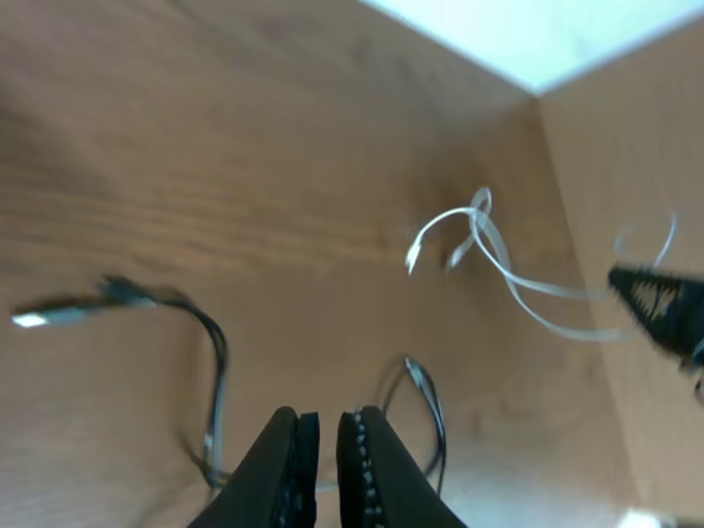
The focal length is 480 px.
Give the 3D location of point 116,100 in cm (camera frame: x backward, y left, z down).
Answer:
(-34.0, 17.3, -12.0)

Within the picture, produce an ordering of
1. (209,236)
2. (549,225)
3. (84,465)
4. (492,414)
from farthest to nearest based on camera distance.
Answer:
1. (549,225)
2. (492,414)
3. (209,236)
4. (84,465)

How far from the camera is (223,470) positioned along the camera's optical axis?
33.5cm

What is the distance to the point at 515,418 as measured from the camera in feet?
2.109

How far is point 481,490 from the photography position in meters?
0.552

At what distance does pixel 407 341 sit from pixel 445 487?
0.159 meters

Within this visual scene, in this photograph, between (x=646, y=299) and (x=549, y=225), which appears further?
(x=549, y=225)

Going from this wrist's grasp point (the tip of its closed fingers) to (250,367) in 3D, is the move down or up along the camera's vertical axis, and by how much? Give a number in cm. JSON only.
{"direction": "down", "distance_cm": 4.7}

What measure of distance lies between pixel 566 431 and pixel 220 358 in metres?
0.605

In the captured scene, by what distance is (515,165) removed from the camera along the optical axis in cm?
84.2

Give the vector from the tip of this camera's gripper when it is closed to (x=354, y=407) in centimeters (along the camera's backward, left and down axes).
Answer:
(-34.6, -0.7, 9.8)

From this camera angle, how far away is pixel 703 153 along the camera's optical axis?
2.638ft

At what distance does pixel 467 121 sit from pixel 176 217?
53.7cm

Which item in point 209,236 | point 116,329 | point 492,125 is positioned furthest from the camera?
point 492,125

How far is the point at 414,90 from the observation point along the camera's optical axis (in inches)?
25.78

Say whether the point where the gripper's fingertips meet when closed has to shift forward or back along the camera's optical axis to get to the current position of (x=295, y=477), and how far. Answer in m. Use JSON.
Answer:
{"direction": "back", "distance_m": 0.017}

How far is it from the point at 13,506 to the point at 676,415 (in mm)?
973

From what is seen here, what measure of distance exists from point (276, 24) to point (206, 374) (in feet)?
1.163

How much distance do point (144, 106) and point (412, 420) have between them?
38.5cm

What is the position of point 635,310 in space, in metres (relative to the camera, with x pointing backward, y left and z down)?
(-0.418, -0.243, 0.040)

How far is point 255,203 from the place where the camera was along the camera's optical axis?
414 millimetres

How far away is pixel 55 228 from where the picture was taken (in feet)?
0.953

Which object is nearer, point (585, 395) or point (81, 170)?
point (81, 170)

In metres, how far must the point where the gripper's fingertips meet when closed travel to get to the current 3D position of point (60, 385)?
0.249

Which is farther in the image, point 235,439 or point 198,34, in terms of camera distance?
point 198,34

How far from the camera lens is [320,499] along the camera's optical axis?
1.271 ft

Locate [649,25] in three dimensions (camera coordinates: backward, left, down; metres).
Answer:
(-0.842, -0.512, -0.412)
